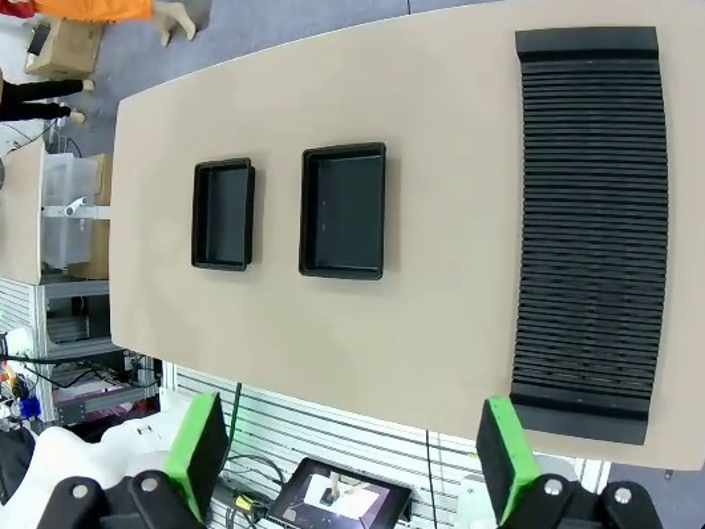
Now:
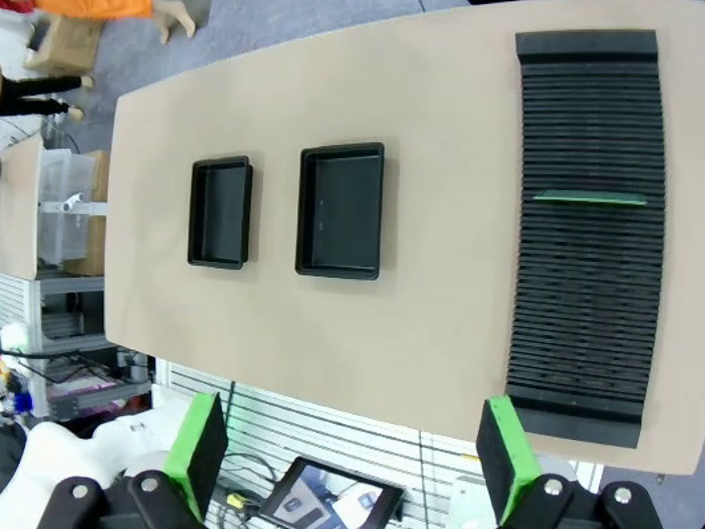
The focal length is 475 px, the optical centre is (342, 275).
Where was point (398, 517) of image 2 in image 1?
[407, 517]
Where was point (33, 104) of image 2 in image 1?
[35, 108]
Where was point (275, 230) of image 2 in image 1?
[279, 232]
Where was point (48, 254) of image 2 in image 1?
[52, 258]
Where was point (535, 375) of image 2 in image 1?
[540, 373]
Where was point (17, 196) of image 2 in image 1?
[21, 200]
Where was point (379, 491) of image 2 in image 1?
[386, 491]
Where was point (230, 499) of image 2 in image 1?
[238, 501]
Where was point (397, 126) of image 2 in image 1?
[399, 126]
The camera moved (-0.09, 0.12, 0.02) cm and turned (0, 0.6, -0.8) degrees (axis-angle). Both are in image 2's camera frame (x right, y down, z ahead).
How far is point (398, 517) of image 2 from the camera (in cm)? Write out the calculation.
In image 1: (407, 517)
Lens distortion: too large to triangulate
Estimated depth ~ 81.9 cm
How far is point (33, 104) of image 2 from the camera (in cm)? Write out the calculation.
In image 1: (35, 108)
Lens distortion: too large to triangulate
Estimated depth ~ 248.1 cm
